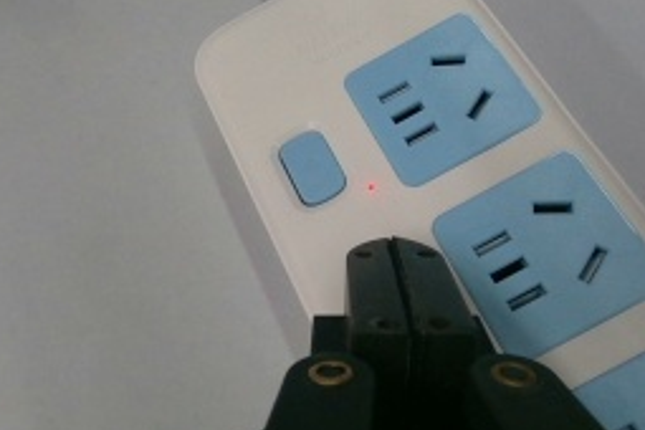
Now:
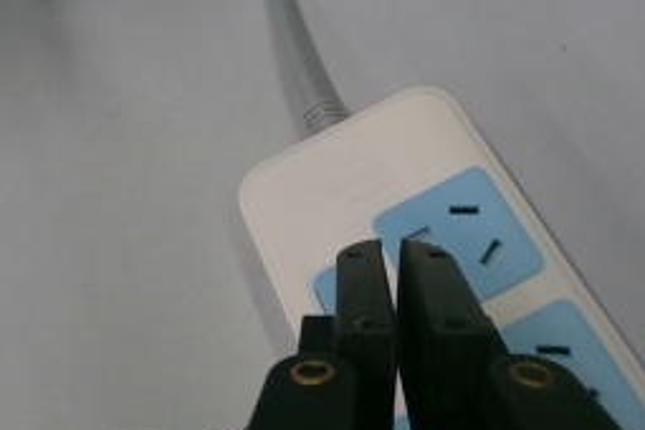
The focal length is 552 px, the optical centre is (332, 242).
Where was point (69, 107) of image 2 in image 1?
[18, 3]
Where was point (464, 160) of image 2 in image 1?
[446, 7]
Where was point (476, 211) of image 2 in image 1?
[462, 61]
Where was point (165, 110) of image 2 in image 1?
out of view
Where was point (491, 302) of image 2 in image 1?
[481, 161]
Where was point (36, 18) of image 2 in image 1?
out of view
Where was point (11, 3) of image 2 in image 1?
out of view
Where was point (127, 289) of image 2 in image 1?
[84, 189]
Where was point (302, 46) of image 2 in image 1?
out of view
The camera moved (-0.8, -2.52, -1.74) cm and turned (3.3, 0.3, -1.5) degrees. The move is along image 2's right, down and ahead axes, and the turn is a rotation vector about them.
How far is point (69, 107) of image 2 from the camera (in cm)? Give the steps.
In image 1: (18, 3)
Lens distortion: small
Corrected for the turn = (18, 3) rotated by (-3.3, -0.3, 1.5) degrees = (27, 31)
Disparity in y = 31 − 107 = -76 px
Pixels from centre = 31 − 242 = -211 px
Depth = (focal length × move down − pixels from centre × move ahead) / disparity = (552 × (-2.52) − (-211) × (-1.74)) / (-76) = (-1391.04 − 367.14) / (-76) = -1758.18 / (-76) = 23.1 cm
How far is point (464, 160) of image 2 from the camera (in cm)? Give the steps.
In image 1: (446, 7)
Lens distortion: small
Corrected for the turn = (446, 7) rotated by (-3.3, -0.3, 1.5) degrees = (446, 47)
Disparity in y = 47 − 160 = -113 px
Pixels from centre = 47 − 242 = -195 px
Depth = (focal length × move down − pixels from centre × move ahead) / disparity = (552 × (-2.52) − (-195) × (-1.74)) / (-113) = (-1391.04 − 339.3) / (-113) = -1730.34 / (-113) = 15.3 cm
